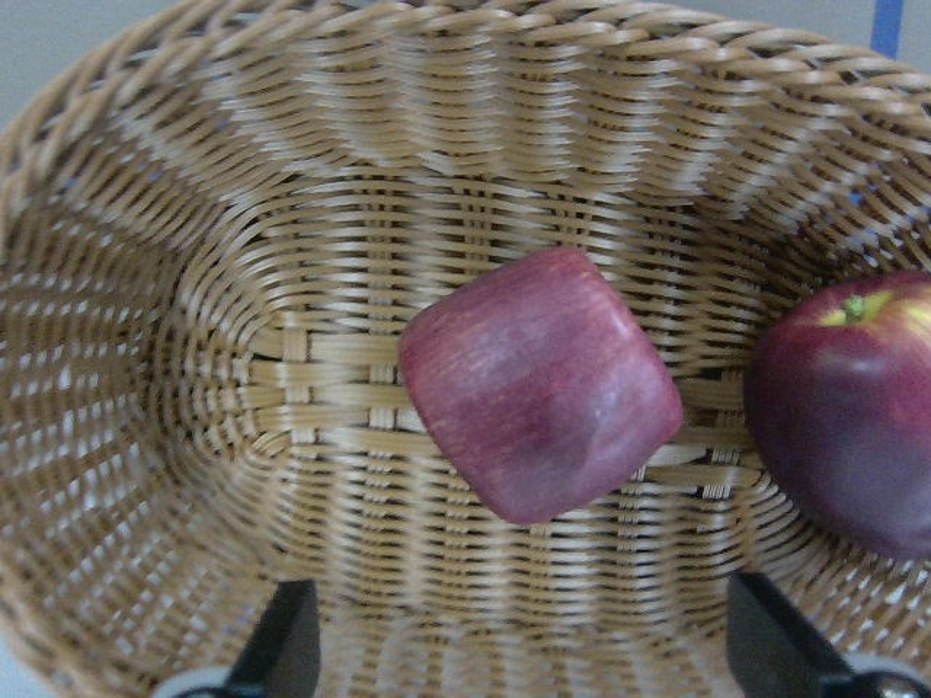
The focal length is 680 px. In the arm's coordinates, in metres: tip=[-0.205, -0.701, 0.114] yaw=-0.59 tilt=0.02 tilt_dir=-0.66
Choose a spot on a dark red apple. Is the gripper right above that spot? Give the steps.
Dark red apple: at (541, 388)
Going straight down, the gripper lands at: (497, 486)
Gap right in the picture ≈ 0.008 m
Gap up in the picture ≈ 0.046 m
Picture right, in the arm's axes = (cos(yaw), sin(yaw)) = (cos(-0.59), sin(-0.59)) = (0.831, -0.556)
Picture up, in the arm's axes = (-sin(yaw), cos(yaw)) = (0.556, 0.831)
Move = gap right × picture right + gap up × picture up = 0.008 × (0.831, -0.556) + 0.046 × (0.556, 0.831) = (0.032, 0.034) m
Target = tip + move = (-0.205, -0.701) + (0.032, 0.034) = (-0.173, -0.667) m
Length of the move = √(0.032² + 0.034²) = 0.047 m
Lined up (within 0.02 m)? 0.047 ≥ 0.02, so no
